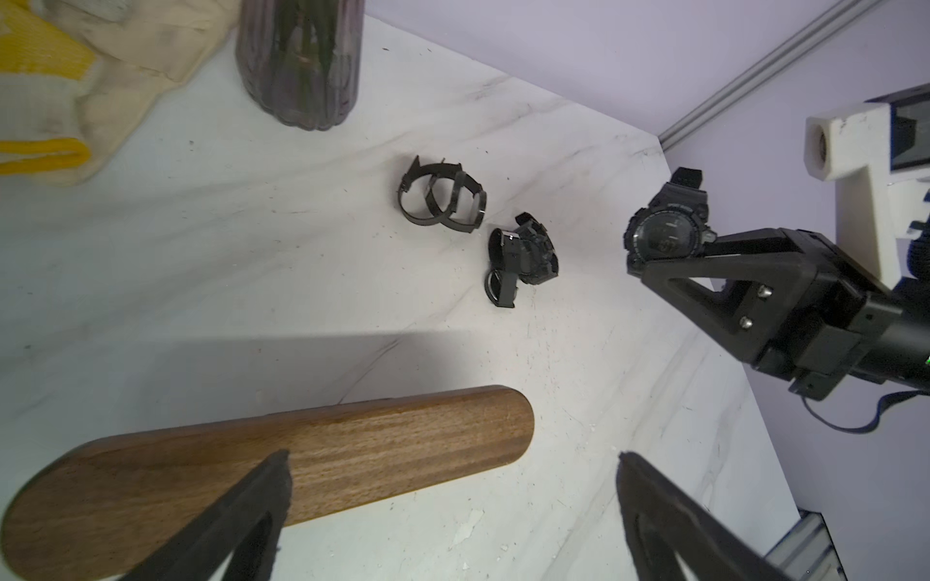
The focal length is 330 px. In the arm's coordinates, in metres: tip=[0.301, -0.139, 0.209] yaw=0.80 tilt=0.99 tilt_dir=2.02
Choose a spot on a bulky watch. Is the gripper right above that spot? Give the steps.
Bulky watch: at (524, 257)
Spot straight below the gripper: (367, 460)
Error right in the image ≈ 0.169 m
Error up in the image ≈ 0.191 m
Image right, in the arm's axes = (cos(yaw), sin(yaw)) = (cos(0.80), sin(0.80)) = (0.697, 0.717)
Image up, in the arm's axes = (-sin(yaw), cos(yaw)) = (-0.717, 0.697)
Move = error right · image right + error up · image up = 0.169 · (0.697, 0.717) + 0.191 · (-0.717, 0.697) = (-0.019, 0.254) m
Goal = tip + move = (0.301, -0.139) + (-0.019, 0.254) = (0.282, 0.115) m
Distance to move = √((-0.019)² + 0.254²) = 0.255 m
Lined up (within 0.02 m)? 0.255 ≥ 0.02, so no
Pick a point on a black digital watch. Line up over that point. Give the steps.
Black digital watch: at (664, 233)
Spot straight below the gripper: (367, 460)
Error right in the image ≈ 0.164 m
Error up in the image ≈ 0.131 m
Image right, in the arm's axes = (cos(yaw), sin(yaw)) = (cos(0.80), sin(0.80)) = (0.697, 0.717)
Image up, in the arm's axes = (-sin(yaw), cos(yaw)) = (-0.717, 0.697)
Move = error right · image right + error up · image up = 0.164 · (0.697, 0.717) + 0.131 · (-0.717, 0.697) = (0.020, 0.209) m
Goal = tip + move = (0.301, -0.139) + (0.020, 0.209) = (0.321, 0.070) m
Distance to move = √(0.020² + 0.209²) = 0.210 m
Already lined up (within 0.02 m)? 0.210 ≥ 0.02, so no
